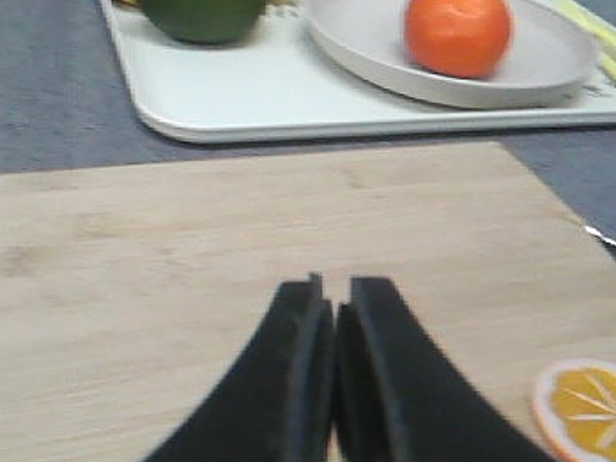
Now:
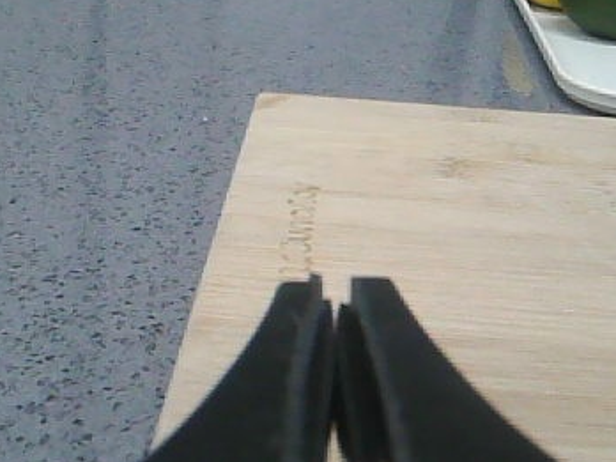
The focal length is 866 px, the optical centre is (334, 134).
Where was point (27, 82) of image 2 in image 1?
out of view
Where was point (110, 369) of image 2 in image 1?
out of view
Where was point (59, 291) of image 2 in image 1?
out of view
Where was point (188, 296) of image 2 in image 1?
out of view
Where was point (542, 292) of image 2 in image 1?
[99, 408]
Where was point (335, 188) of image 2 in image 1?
out of view
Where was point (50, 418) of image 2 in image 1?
out of view
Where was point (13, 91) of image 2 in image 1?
out of view
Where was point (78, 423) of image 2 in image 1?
out of view
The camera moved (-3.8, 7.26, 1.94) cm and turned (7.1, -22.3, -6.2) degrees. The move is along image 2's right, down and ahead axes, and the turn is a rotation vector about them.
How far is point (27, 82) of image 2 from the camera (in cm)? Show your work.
Match in image 1: out of view, so can't triangulate
Depth by eye ≈ 41.4 cm
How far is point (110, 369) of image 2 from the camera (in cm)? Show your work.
Match in image 1: out of view, so can't triangulate
Depth by eye ≈ 22.7 cm
